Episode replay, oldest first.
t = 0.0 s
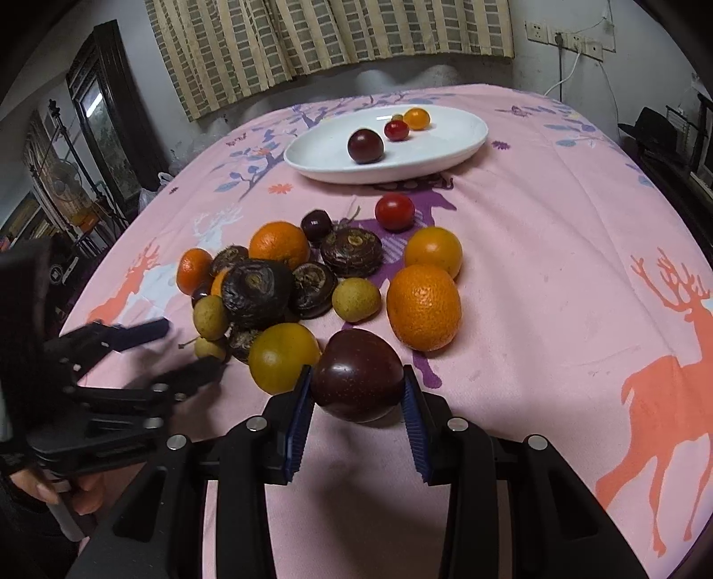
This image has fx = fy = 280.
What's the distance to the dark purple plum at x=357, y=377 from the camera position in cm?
The camera sees the dark purple plum at x=357, y=377 at a depth of 10.0 cm.
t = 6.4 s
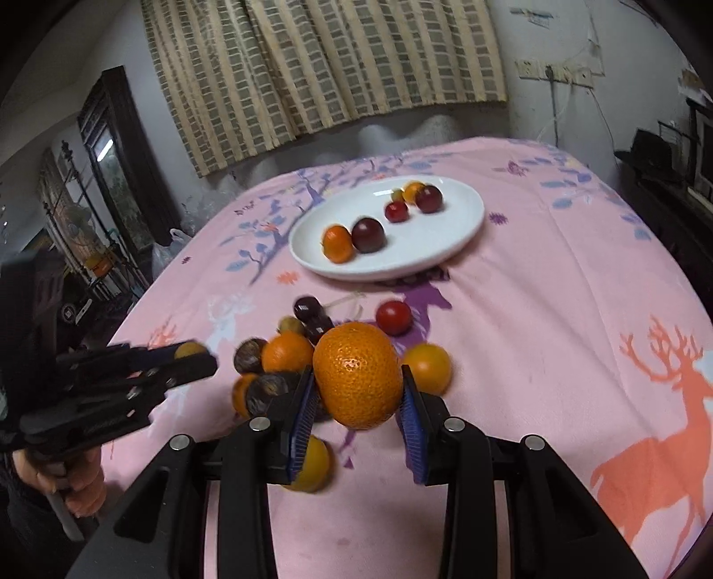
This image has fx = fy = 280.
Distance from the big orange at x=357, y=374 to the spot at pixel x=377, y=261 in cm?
The distance from the spot at pixel x=377, y=261 to the big orange at x=357, y=374 is 22.7 cm.
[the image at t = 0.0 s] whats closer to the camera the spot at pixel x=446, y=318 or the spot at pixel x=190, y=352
Looking at the spot at pixel x=446, y=318 and the spot at pixel x=190, y=352, what sits nearer the lens is the spot at pixel x=446, y=318.
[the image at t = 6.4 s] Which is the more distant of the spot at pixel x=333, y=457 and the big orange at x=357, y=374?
Between the spot at pixel x=333, y=457 and the big orange at x=357, y=374, the greater distance from the camera belongs to the spot at pixel x=333, y=457.
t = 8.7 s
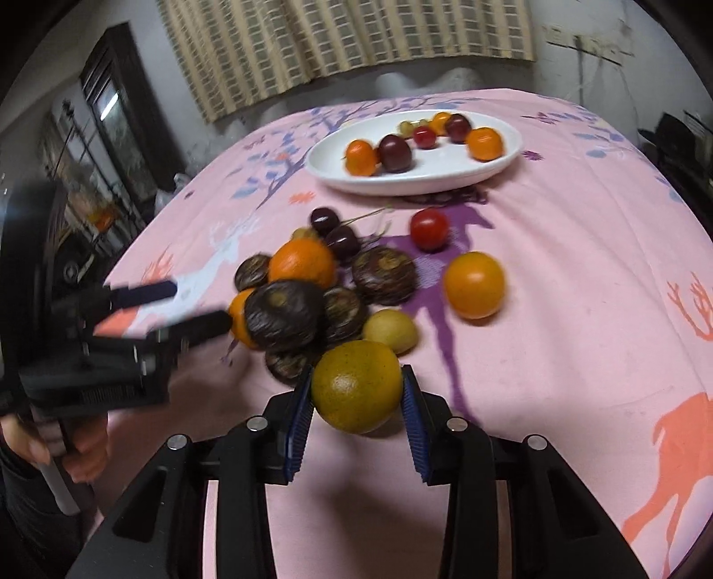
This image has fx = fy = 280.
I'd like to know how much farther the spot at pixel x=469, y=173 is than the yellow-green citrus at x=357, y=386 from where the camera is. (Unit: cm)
The front-to-back separation from the yellow-green citrus at x=357, y=386 back to the spot at pixel x=469, y=173 is 9.1 cm.
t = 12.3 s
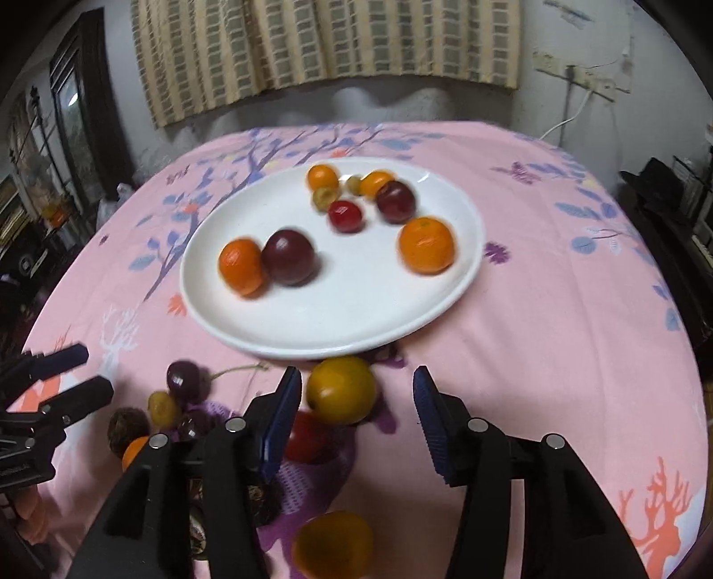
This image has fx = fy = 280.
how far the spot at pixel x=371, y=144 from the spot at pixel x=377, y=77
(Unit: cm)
The vector from the spot at pixel x=371, y=144 to the spot at pixel x=377, y=77 has a length of 57.9 cm.
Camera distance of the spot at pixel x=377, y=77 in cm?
Along the camera's viewing axis, the spot at pixel x=377, y=77 is 67.3 cm out.
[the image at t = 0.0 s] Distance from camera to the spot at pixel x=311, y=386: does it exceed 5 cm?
yes
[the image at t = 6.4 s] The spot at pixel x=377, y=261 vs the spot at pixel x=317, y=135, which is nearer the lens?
Out of the spot at pixel x=377, y=261 and the spot at pixel x=317, y=135, closest to the camera is the spot at pixel x=377, y=261.
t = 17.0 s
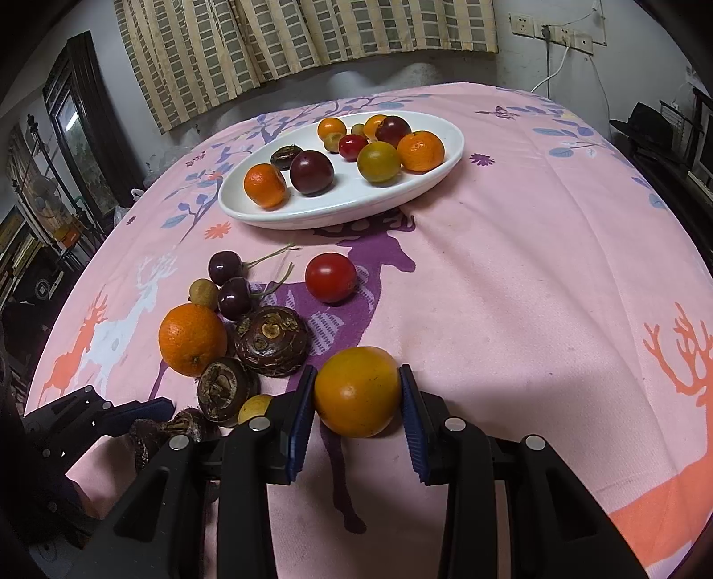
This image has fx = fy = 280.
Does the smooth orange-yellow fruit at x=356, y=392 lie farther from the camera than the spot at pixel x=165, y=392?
no
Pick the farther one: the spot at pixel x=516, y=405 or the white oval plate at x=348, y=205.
Depth comparison of the spot at pixel x=516, y=405 and the white oval plate at x=348, y=205: the farther is the white oval plate at x=348, y=205.
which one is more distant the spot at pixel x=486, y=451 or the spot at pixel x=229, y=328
Of the spot at pixel x=486, y=451 and the spot at pixel x=229, y=328, the one farther from the camera is the spot at pixel x=229, y=328.
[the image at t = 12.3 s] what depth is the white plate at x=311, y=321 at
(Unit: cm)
The camera sees the white plate at x=311, y=321 at a depth of 18.6 cm.
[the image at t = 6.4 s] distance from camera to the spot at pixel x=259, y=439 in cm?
Looking through the camera, the spot at pixel x=259, y=439 is about 7.0 cm away.
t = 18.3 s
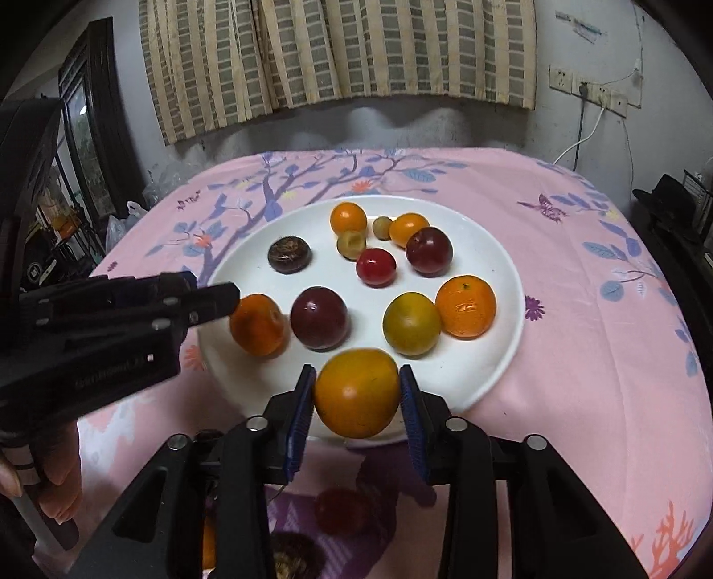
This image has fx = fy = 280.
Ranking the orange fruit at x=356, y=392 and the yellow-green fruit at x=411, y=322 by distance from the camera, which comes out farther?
Seen from the camera, of the orange fruit at x=356, y=392 and the yellow-green fruit at x=411, y=322 the further one is the yellow-green fruit.
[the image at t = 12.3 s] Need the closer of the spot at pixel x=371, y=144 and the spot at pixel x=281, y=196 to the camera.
In the depth comparison of the spot at pixel x=371, y=144 and the spot at pixel x=281, y=196, the closer one is the spot at pixel x=281, y=196.
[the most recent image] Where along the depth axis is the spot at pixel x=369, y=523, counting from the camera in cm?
The spot at pixel x=369, y=523 lies at roughly 11.7 cm from the camera.
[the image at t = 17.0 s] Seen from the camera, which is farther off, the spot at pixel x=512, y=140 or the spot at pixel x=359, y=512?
Looking at the spot at pixel x=512, y=140 and the spot at pixel x=359, y=512, the one further back is the spot at pixel x=512, y=140.
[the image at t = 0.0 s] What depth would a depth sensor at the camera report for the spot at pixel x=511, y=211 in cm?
The camera is separated from the spot at pixel x=511, y=211 by 18.3 cm.
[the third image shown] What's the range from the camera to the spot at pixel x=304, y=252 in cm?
The photo places the spot at pixel x=304, y=252 at a depth of 16.8 cm.
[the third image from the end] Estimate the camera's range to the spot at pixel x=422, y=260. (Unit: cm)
The spot at pixel x=422, y=260 is at a depth of 18.9 cm.
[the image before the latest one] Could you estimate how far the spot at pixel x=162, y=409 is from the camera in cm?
The range from the camera to the spot at pixel x=162, y=409 is 13.4 cm.
